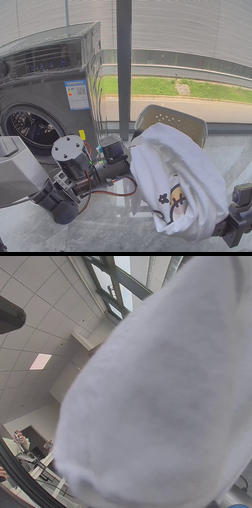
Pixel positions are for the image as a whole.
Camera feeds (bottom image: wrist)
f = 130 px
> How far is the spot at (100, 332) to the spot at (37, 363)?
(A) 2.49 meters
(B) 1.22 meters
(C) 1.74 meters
(A)
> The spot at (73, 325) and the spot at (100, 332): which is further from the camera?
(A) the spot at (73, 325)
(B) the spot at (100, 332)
(B)
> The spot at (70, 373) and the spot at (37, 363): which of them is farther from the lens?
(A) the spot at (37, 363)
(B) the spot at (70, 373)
(B)
